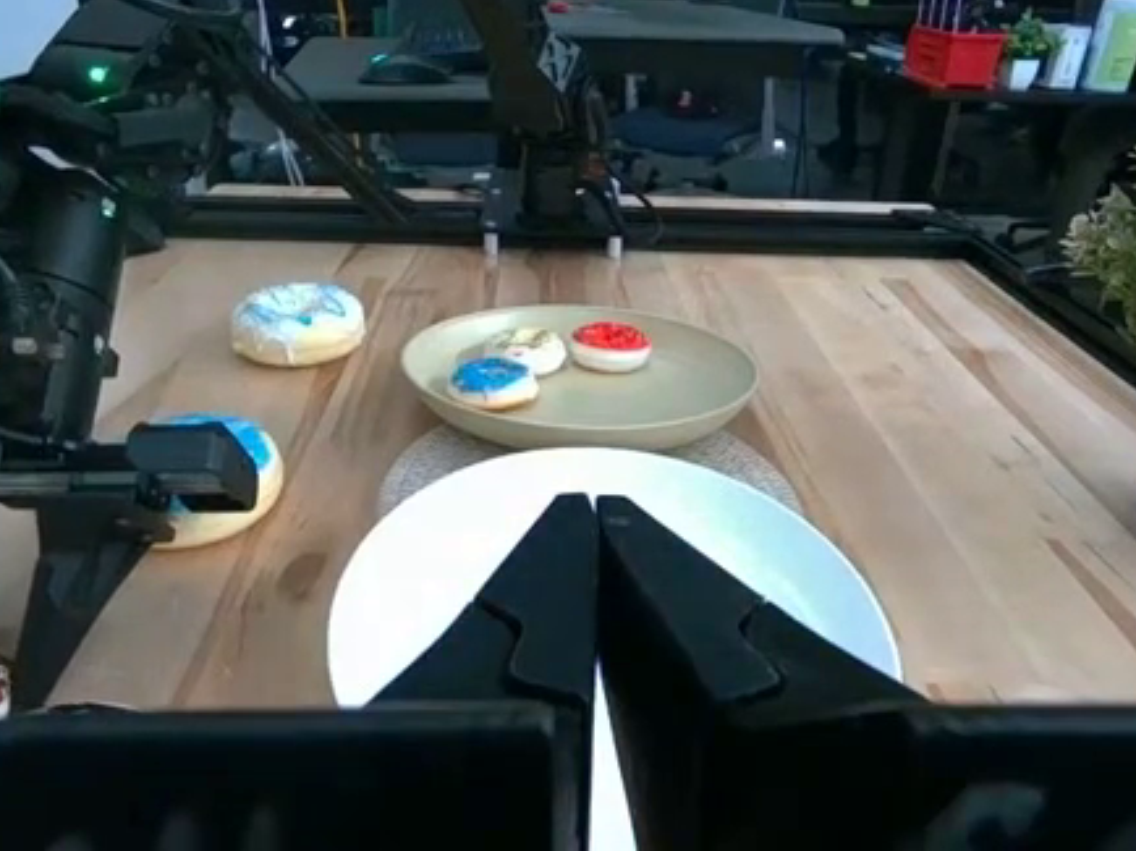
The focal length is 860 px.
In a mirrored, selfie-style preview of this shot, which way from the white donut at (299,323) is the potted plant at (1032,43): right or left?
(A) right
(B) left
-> (B)
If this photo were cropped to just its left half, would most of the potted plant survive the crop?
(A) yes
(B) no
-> (B)
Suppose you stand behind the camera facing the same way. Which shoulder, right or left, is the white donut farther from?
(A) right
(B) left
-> (A)
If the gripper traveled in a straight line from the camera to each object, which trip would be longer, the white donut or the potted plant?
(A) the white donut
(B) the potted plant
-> (B)
